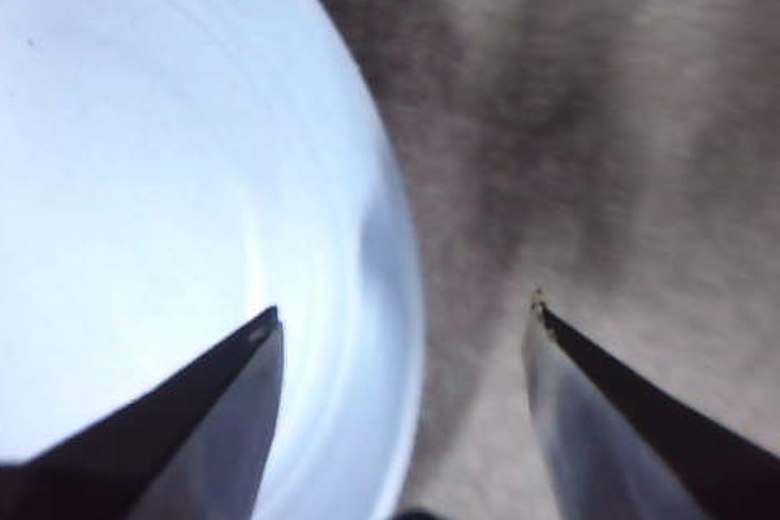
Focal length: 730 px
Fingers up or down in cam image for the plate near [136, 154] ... Up
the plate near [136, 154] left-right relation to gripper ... Left
